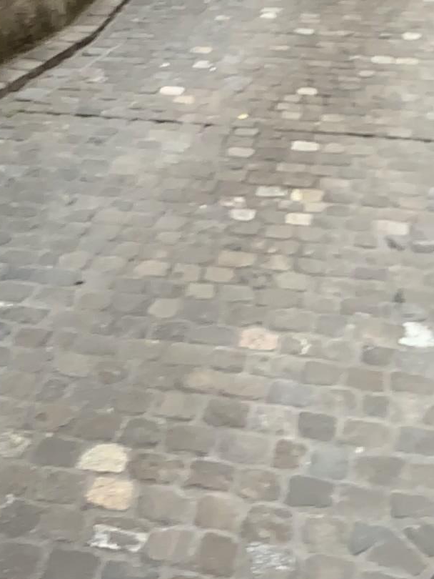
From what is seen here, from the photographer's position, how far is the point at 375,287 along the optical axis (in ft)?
10.0

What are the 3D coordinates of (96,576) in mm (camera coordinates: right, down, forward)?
(-213, 498, 2095)

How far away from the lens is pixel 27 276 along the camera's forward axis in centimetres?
309

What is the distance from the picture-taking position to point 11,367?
2.68 metres

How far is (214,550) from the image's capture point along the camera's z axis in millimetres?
2165

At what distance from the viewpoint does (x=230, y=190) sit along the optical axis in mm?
3600

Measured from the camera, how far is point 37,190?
3.61m

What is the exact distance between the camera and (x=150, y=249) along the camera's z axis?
324 centimetres

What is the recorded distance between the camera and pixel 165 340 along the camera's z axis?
280 centimetres

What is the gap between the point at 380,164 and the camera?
380 cm
